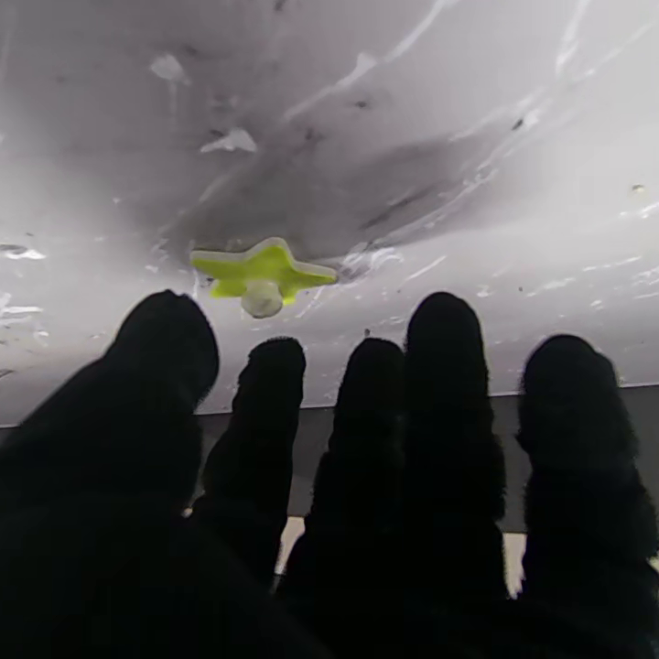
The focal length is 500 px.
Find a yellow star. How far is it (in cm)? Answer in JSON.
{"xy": [260, 275], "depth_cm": 14.7}
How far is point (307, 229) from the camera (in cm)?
13.7
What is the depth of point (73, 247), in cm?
14.9
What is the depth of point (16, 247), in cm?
15.0
